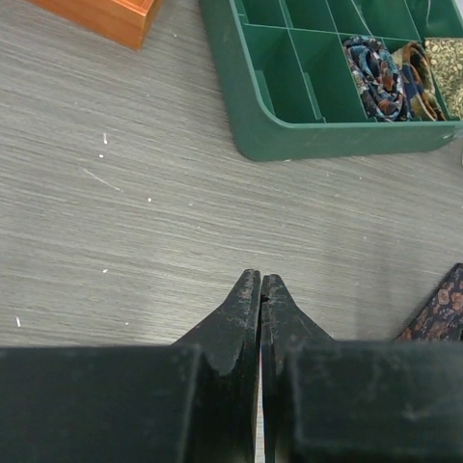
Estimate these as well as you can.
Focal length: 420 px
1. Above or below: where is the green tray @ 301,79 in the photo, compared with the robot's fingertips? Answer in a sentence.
In the photo, the green tray @ 301,79 is above the robot's fingertips.
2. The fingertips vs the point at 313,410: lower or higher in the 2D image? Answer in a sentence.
In the 2D image, the fingertips appear higher than the point at 313,410.
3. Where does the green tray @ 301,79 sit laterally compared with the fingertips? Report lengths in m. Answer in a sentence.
Lining my fingers up with the green tray @ 301,79 takes a sideways move of 0.036 m right.
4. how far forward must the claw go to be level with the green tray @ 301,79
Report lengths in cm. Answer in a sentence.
Projected onto the approach axis, the distance from the fingertips to the green tray @ 301,79 comes to 27.9 cm.
